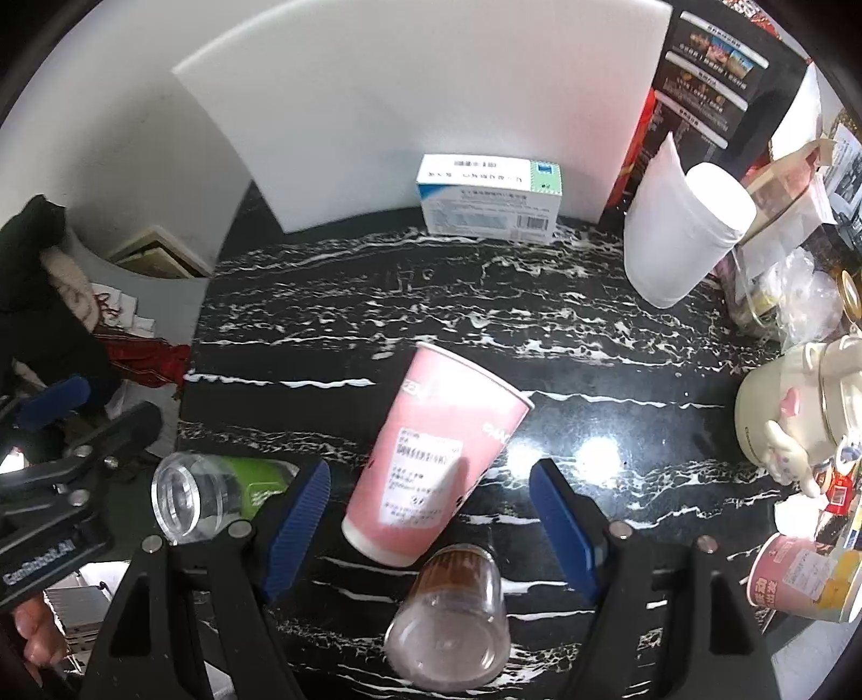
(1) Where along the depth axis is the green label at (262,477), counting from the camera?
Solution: Looks like 20.1 cm.
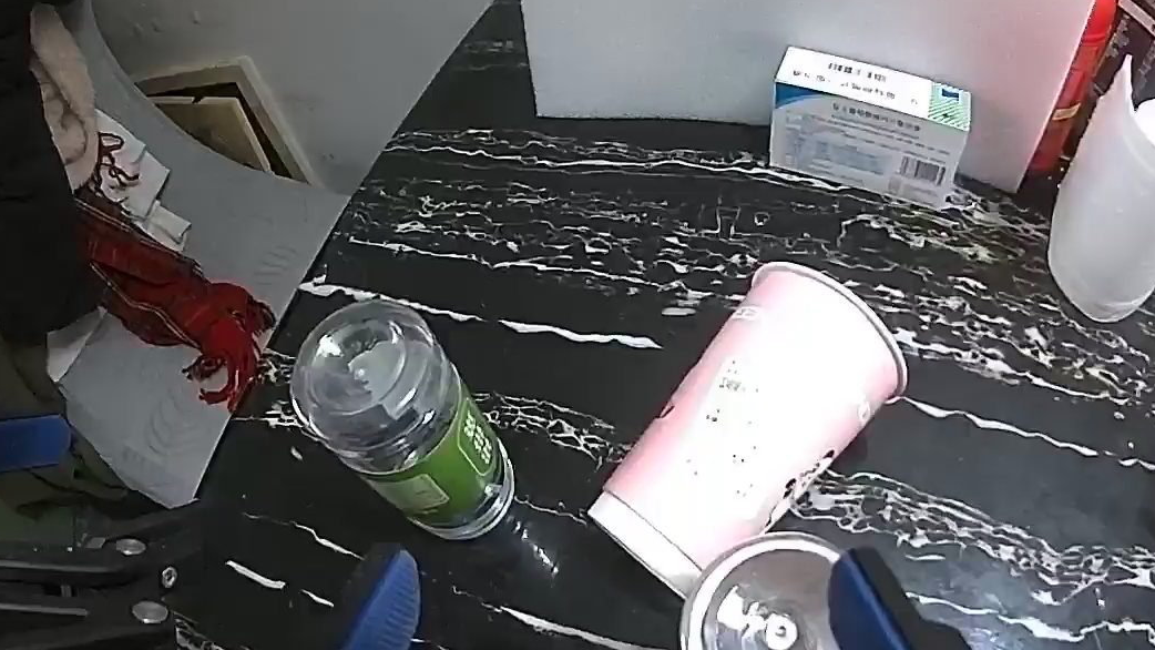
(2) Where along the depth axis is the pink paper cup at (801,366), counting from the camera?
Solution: Looks like 26.8 cm.
